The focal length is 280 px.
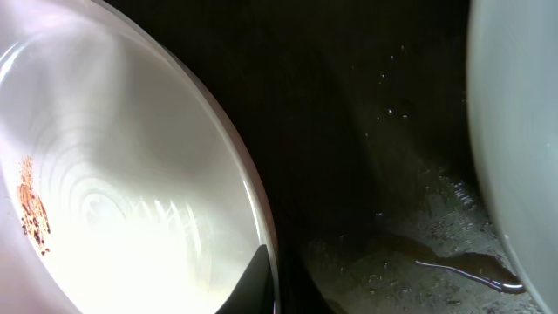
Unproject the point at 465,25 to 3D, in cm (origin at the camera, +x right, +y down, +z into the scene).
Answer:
(4.6, -3.2, 6.8)

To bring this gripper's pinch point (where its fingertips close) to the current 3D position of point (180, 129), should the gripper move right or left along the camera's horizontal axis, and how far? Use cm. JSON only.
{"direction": "left", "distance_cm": 3.5}

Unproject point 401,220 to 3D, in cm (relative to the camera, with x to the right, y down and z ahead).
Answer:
(3.8, 1.9, 8.5)

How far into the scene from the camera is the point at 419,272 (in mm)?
86

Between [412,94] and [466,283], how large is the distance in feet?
0.189

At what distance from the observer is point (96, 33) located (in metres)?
0.106

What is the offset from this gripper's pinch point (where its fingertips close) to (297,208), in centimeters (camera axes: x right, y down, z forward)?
(0.7, -1.7, 0.2)

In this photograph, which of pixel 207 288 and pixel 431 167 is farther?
pixel 207 288

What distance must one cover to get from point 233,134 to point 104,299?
12.5 cm

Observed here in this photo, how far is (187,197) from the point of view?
0.109 m

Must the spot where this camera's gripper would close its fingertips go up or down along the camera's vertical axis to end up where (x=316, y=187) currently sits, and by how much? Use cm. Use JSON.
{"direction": "up", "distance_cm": 2.5}

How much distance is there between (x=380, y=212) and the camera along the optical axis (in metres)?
0.086

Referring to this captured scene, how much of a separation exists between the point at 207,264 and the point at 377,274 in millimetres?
66

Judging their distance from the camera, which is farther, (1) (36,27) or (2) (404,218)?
(1) (36,27)

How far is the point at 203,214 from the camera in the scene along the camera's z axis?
4.27 inches

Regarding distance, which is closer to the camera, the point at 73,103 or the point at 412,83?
the point at 412,83

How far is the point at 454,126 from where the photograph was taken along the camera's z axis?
74 mm

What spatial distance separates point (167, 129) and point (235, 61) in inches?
1.45

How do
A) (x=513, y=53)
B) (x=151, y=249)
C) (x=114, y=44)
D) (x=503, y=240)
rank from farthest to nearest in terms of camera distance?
(x=151, y=249) > (x=114, y=44) > (x=503, y=240) > (x=513, y=53)

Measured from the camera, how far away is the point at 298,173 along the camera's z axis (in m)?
0.093

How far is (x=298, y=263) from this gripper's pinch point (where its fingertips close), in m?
0.019

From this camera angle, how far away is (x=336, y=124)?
8.5 cm

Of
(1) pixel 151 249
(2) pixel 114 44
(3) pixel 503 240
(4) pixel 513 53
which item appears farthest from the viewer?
(1) pixel 151 249

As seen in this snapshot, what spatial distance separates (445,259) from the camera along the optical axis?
3.25 inches

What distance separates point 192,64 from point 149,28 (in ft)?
0.072

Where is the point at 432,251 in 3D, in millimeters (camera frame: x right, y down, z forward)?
(46, 28, 83)

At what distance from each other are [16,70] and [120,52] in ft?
0.213
